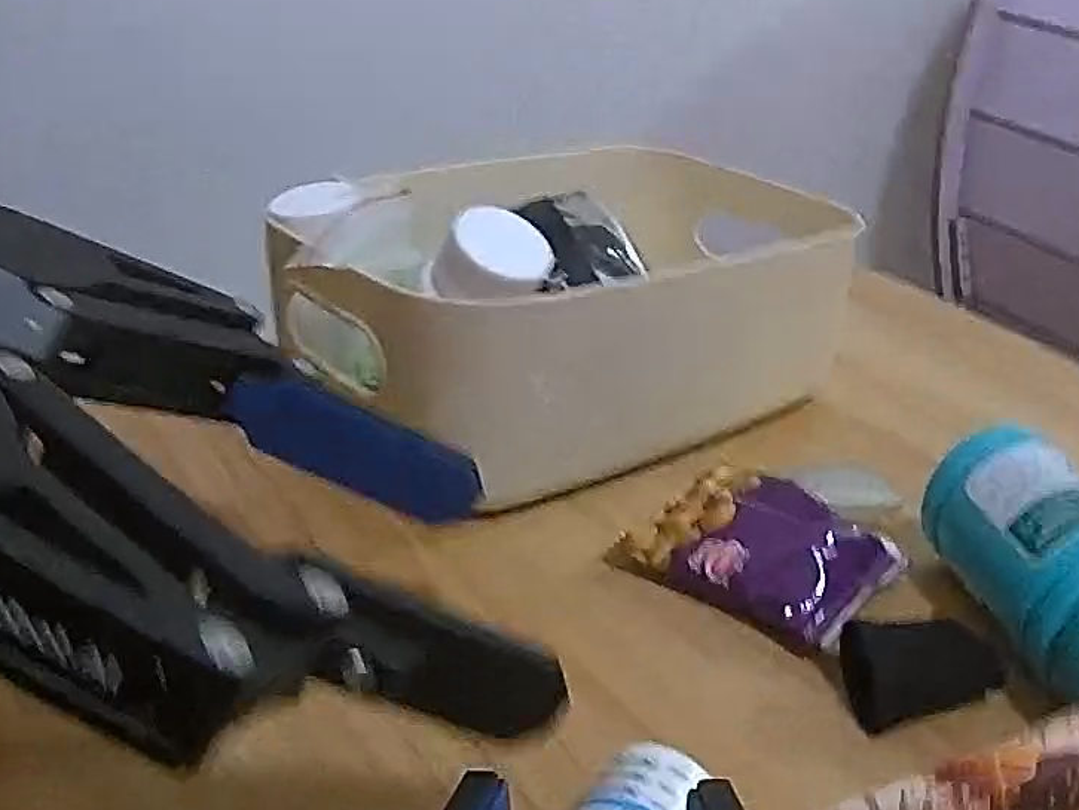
<question>Assess: is the purple snack bag seen at (769, 552) narrow enough for a finger spread of 3.5 inches?
[a] Yes
[b] No</question>
<answer>a</answer>
<question>In the picture, is the cream plastic bin seen at (562, 391) further left or further right than the purple snack bag seen at (769, 552)?
[a] right
[b] left</question>
<answer>b</answer>
<question>To head to the purple snack bag seen at (769, 552), should the cream plastic bin seen at (562, 391) move down or up in the image?
[a] down
[b] up</question>
<answer>a</answer>
